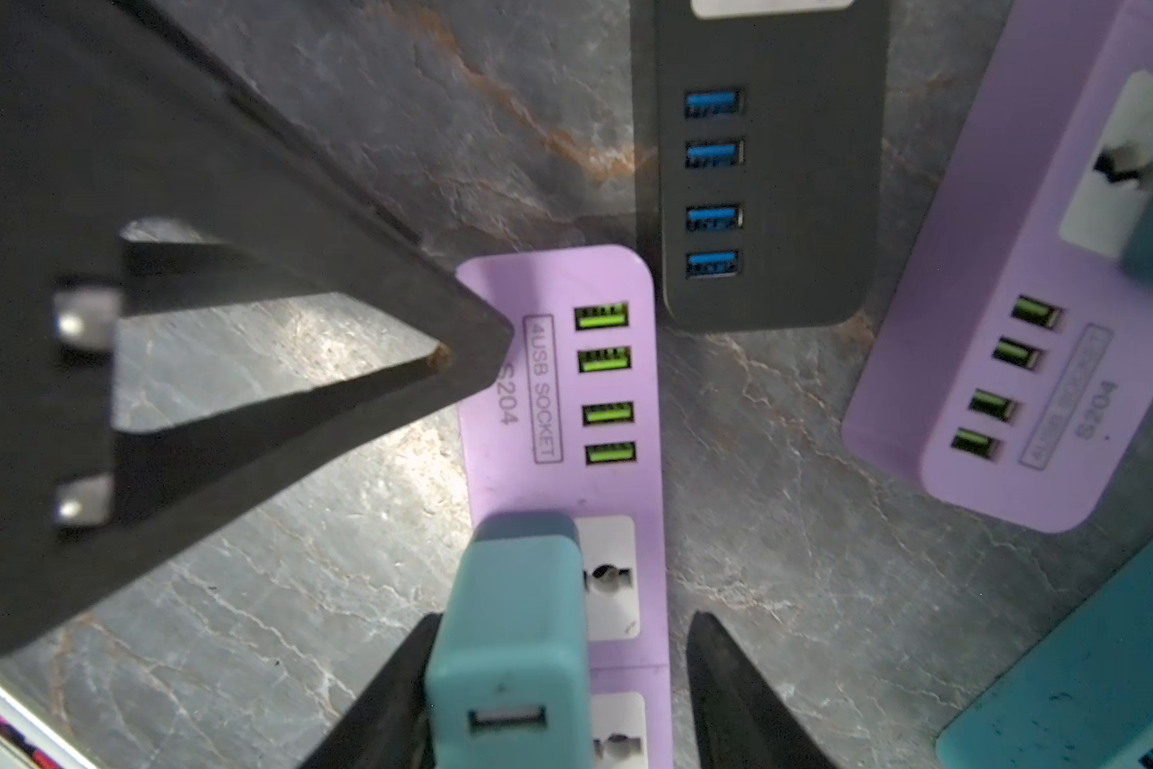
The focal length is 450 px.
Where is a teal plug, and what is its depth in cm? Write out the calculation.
Position in the image: (509, 622)
Edges: (428, 663), (588, 653)
Size in pixels = √((588 − 428)² + (663 − 653)²) = 160 px
Real size ≈ 2.6 cm
Distance = focal length × real size ÷ size in pixels = 450 × 2.6 ÷ 160 = 7.3 cm
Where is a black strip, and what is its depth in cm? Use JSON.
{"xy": [771, 173], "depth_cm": 9.8}
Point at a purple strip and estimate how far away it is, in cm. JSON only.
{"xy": [515, 476], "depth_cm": 11.1}
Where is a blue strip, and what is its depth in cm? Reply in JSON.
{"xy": [1060, 725], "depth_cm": 14.0}
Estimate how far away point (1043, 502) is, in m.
0.112
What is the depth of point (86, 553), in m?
0.053
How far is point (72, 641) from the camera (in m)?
0.155
